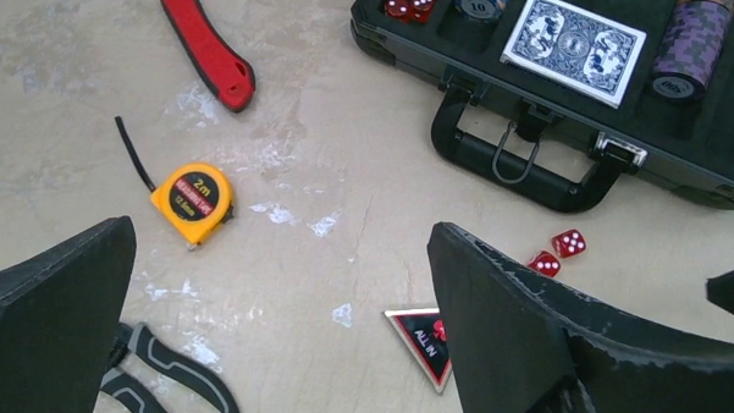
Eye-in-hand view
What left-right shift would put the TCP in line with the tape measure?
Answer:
left: 8.4 cm
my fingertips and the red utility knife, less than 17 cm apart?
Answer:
no
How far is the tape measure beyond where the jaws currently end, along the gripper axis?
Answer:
16.1 cm
